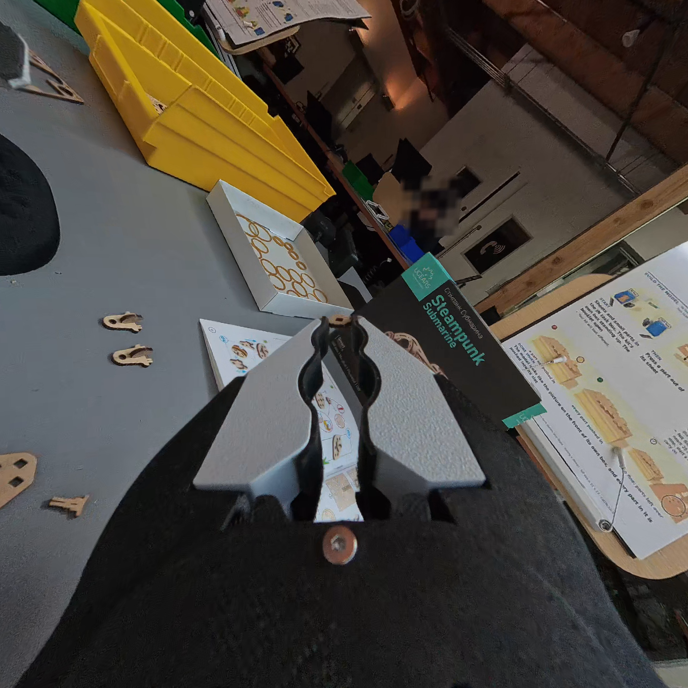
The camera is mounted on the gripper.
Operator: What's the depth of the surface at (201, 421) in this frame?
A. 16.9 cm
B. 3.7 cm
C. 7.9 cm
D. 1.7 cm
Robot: C.
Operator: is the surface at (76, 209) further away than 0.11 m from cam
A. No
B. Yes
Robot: B.
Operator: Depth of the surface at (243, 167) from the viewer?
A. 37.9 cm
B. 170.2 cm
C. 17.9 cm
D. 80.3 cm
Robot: A.
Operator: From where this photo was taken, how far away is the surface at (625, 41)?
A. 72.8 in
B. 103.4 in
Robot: B.
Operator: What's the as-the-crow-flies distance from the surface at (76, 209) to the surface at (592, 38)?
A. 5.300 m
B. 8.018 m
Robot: A.
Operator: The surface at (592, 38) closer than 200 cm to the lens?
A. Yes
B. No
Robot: B.
